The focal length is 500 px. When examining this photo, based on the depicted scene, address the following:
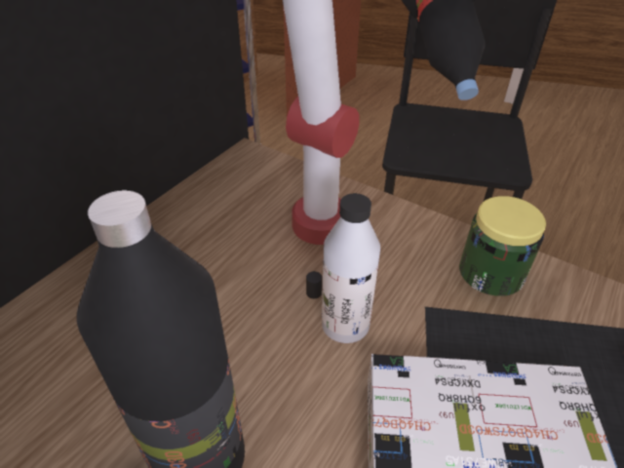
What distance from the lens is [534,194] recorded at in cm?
214.9

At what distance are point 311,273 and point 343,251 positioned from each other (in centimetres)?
13.8

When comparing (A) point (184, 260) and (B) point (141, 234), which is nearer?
(B) point (141, 234)

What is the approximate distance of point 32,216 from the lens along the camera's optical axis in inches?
23.80

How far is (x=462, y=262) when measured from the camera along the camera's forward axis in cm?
64.7

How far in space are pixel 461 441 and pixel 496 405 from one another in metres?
0.053

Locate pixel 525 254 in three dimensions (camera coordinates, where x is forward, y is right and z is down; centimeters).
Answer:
(58.0, 24.7, 2.4)

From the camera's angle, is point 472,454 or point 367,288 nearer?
point 472,454

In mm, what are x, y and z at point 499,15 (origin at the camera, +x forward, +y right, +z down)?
(1519, 571, -666)

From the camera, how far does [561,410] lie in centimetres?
46.2

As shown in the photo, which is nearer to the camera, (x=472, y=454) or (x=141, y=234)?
(x=141, y=234)

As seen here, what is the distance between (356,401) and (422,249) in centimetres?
25.4

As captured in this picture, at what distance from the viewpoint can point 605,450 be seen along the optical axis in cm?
43.5

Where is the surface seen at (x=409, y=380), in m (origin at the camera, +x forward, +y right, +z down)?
(0.484, 0.095, 0.142)

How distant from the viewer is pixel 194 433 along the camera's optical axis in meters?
0.370

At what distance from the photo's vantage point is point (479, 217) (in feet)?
1.949

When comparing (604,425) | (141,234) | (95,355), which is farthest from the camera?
(604,425)

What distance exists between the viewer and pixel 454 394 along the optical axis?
1.555ft

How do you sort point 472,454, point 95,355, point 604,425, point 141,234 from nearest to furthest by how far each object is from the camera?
point 141,234 → point 95,355 → point 472,454 → point 604,425

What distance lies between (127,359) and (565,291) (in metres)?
0.556

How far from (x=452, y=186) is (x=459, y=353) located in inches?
67.33

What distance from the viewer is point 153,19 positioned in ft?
2.110

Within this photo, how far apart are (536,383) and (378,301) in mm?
205
